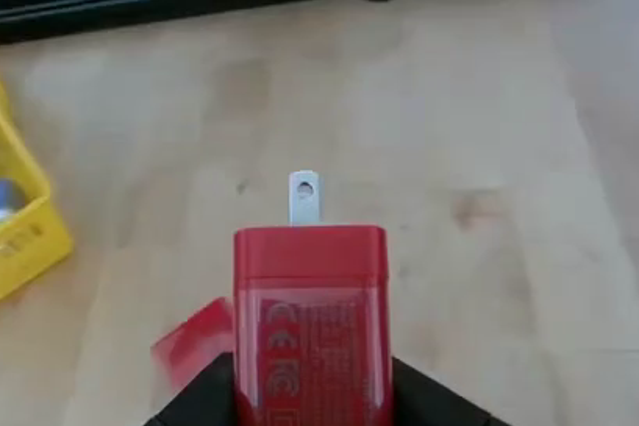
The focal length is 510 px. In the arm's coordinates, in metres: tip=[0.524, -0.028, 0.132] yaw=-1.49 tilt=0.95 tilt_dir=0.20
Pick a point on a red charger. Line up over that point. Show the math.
Red charger: at (314, 364)
Where the gripper would land: (300, 371)
Gap right in the picture ~ 0.004 m
Gap up in the picture ~ -0.009 m
Picture right, in the arm's axes = (cos(yaw), sin(yaw)) = (cos(-1.49), sin(-1.49)) = (0.081, -0.997)
Picture up, in the arm's axes = (-sin(yaw), cos(yaw)) = (0.997, 0.081)
Move = gap right * picture right + gap up * picture up = 0.004 * (0.081, -0.997) + (-0.009) * (0.997, 0.081) = (-0.009, -0.005) m
Target = tip + move = (0.524, -0.028) + (-0.009, -0.005) = (0.515, -0.033) m
Length of the move = sqrt((-0.009)**2 + (-0.005)**2) = 0.010 m
Lined up to begin with (within 0.02 m)? 0.010 < 0.02, so yes
